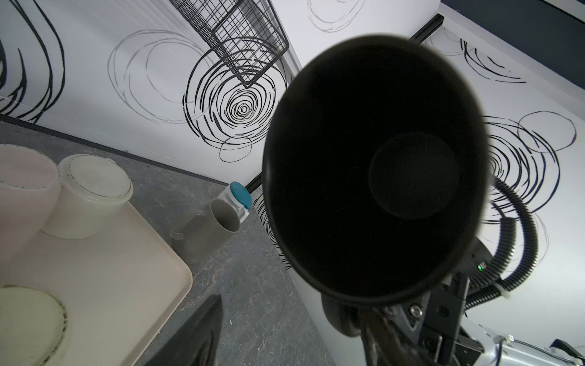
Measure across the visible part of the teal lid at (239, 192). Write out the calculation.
Actual span ≈ 9.0 cm
Opposite edges: (231, 182), (251, 207)
Apparent span = √((251 − 231)² + (207 − 182)²) = 32 px
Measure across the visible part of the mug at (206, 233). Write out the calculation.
Actual span ≈ 7.5 cm
Opposite edges: (194, 214), (216, 248)
Apparent span = √((216 − 194)² + (248 − 214)²) = 40 px
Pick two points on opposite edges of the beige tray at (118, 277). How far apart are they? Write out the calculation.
Actual span ≈ 17.3 cm
Opposite edges: (65, 239), (147, 345)
Apparent span = √((147 − 65)² + (345 − 239)²) = 134 px
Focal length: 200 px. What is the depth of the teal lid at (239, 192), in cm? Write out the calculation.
Depth = focal length × actual span ÷ apparent span = 200 × 9.0 ÷ 32 = 56.2 cm
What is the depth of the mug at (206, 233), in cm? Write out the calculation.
Depth = focal length × actual span ÷ apparent span = 200 × 7.5 ÷ 40 = 37.5 cm
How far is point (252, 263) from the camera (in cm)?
58.9
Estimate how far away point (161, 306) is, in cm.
32.2
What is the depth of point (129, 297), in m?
0.29
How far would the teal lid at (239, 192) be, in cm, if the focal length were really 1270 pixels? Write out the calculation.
Depth = focal length × actual span ÷ apparent span = 1270 × 9.0 ÷ 32 = 357.2 cm
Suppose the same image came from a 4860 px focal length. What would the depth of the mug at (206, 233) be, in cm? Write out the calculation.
Depth = focal length × actual span ÷ apparent span = 4860 × 7.5 ÷ 40 = 911.2 cm
